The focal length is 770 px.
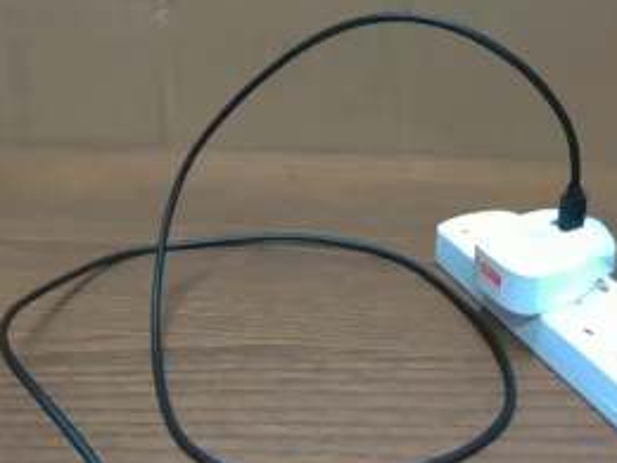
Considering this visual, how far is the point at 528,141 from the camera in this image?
24.43 inches

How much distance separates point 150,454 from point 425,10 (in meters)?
0.389

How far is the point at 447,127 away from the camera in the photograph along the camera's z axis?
2.036 feet

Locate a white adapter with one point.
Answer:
[539, 255]

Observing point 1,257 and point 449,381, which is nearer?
point 449,381

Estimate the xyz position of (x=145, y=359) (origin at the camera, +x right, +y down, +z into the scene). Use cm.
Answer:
(-8.5, 6.6, 40.4)

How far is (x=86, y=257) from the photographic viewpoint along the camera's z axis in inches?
19.36

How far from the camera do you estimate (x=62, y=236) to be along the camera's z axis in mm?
517

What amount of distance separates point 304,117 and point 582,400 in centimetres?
33.3

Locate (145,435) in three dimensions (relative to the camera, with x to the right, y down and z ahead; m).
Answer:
(-0.074, 0.093, 0.356)

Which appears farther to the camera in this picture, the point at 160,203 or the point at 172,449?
the point at 160,203

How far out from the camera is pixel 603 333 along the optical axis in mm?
381

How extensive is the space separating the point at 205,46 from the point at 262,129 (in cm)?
8.2

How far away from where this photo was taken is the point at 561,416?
36.7 cm

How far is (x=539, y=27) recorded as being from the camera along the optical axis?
22.78 inches

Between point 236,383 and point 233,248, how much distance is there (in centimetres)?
13.2

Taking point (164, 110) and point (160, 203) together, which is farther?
point (164, 110)

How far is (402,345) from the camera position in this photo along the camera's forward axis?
41.4 cm
